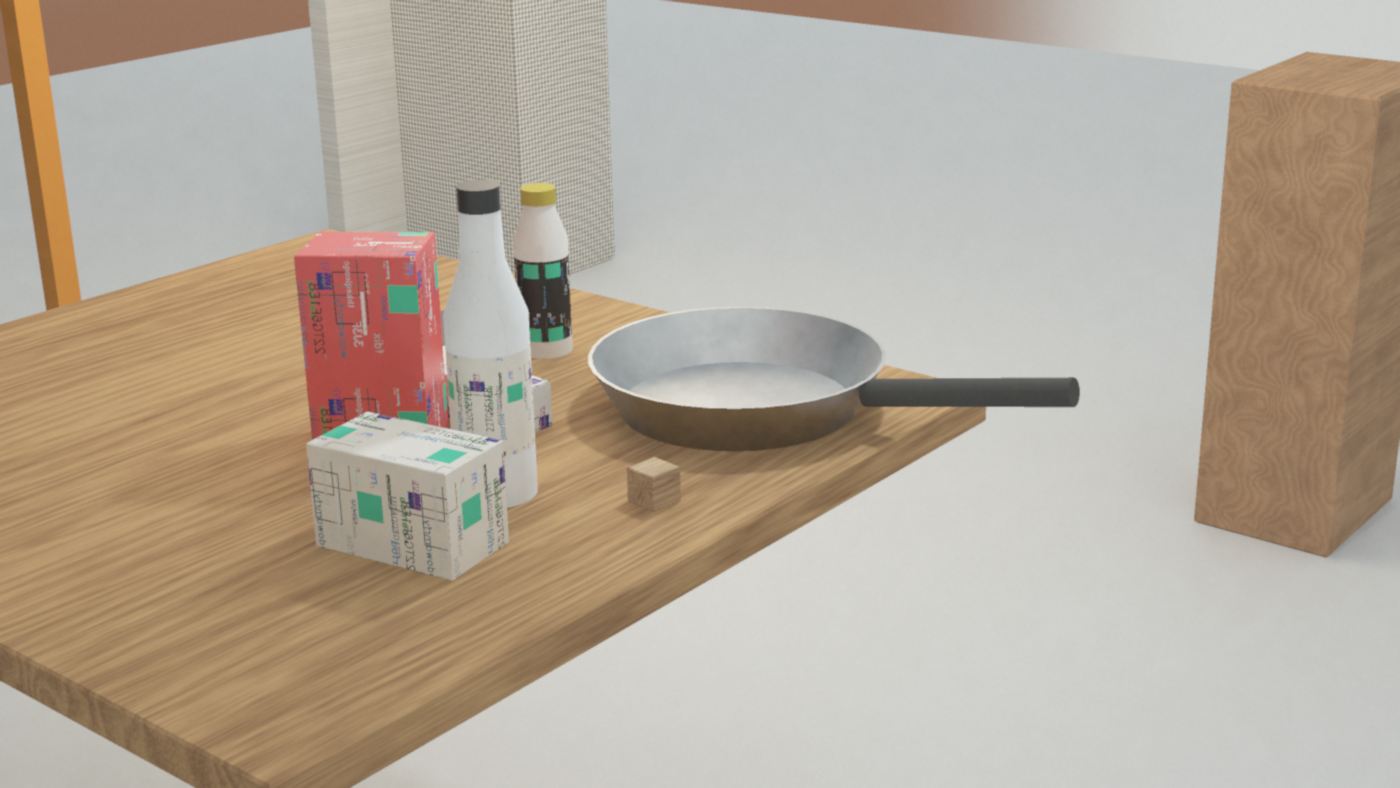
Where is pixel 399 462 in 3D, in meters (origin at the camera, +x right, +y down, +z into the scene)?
(-0.197, 0.045, 1.225)

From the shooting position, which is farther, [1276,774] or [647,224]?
[647,224]

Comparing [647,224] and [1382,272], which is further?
[647,224]

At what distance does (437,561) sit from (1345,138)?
1611mm

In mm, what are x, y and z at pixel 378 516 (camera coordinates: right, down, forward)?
(-215, 82, 1248)

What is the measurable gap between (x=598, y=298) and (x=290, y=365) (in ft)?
1.027

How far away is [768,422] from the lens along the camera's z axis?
4.621 ft

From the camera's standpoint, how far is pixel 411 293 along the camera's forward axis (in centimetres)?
137.6

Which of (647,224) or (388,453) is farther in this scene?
(647,224)

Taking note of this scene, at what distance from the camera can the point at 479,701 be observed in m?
1.128

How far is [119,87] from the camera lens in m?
5.800

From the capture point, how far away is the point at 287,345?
167.8 cm

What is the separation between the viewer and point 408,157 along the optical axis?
3.913m

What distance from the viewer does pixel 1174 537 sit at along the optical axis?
2674 millimetres

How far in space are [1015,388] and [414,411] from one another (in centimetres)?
45.0

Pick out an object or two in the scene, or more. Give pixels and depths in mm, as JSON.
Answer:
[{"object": "box", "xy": [371, 328], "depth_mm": 1389}, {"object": "bottle", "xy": [543, 272], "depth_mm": 1606}]

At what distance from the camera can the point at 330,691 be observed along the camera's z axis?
1.102 metres

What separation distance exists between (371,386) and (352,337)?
0.041 m
